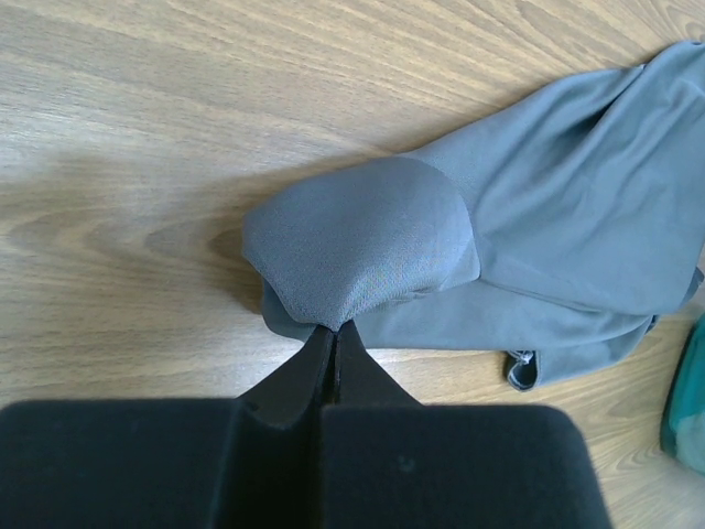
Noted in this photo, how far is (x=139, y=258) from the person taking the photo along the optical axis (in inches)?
6.95

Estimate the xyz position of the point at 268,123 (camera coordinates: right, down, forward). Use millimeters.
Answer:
(-40, -67, 199)

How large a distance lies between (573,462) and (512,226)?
0.284 meters

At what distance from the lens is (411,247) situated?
168mm

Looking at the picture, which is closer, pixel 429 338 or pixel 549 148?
pixel 429 338

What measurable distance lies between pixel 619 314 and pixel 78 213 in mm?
410

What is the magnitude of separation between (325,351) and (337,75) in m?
0.159

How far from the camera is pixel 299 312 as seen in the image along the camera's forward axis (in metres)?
0.147

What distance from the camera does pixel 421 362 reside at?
0.273 metres

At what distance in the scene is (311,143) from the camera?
0.212 metres

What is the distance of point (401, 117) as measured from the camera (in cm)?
24.0

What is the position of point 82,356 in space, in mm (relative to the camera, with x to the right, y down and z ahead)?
(-109, 34, 170)

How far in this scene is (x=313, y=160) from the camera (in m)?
0.214

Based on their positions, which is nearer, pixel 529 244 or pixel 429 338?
pixel 429 338

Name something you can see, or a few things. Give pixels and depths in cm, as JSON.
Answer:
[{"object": "grey shirt", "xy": [364, 248], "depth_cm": 16.0}]

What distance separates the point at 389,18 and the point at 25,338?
22.3 cm

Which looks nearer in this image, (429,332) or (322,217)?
(322,217)

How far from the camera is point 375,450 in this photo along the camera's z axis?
3.1 cm
